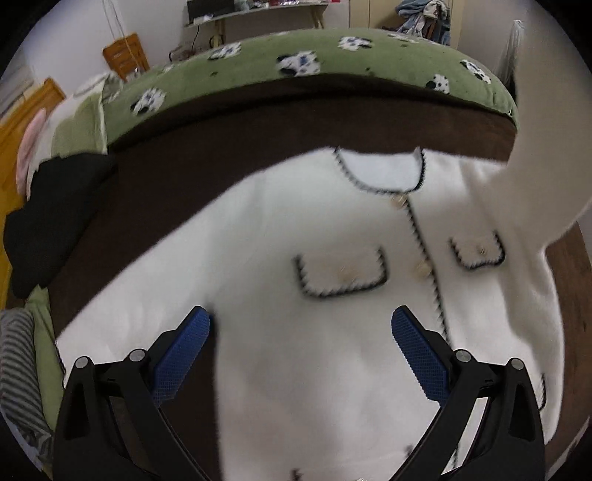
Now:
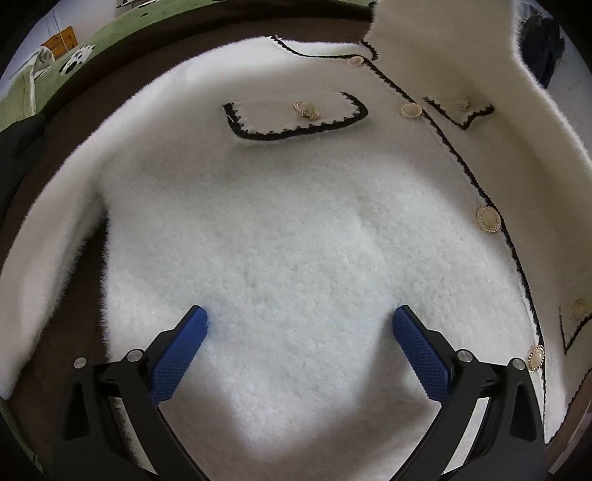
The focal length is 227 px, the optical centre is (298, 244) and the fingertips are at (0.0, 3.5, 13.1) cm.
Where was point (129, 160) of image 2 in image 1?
[233, 295]
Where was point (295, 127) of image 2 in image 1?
[339, 288]
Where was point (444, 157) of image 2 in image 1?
[431, 318]
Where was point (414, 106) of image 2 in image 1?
[426, 267]
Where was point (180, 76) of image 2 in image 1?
[258, 196]
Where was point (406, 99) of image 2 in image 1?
[424, 255]
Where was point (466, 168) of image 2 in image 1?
[445, 329]
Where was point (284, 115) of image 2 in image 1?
[333, 276]
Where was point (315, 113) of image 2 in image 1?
[352, 279]
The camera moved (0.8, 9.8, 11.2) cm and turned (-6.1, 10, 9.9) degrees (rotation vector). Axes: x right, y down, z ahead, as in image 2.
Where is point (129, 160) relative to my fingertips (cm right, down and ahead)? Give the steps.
Match in image 1: (233, 295)
Lens distortion: too large to triangulate
Depth: about 12.4 cm
Right of the camera: about -12.5 cm
Down from the camera: about -6.2 cm
Offset = (right, down, depth) - fingertips = (-12.5, -6.2, 12.4) - (0.0, 3.5, 13.1) = (-12.5, -9.7, -0.7) cm
Between the fingers? no
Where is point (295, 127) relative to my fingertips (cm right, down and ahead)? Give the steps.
Match in image 1: (339, 288)
Lens distortion: too large to triangulate
Depth: about 13.7 cm
Right of the camera: about -0.2 cm
Down from the camera: about -7.8 cm
Offset = (right, down, depth) - fingertips = (-0.2, -7.8, 13.7) - (0.0, 3.5, 13.1) = (-0.2, -11.3, 0.6) cm
Between the fingers? no
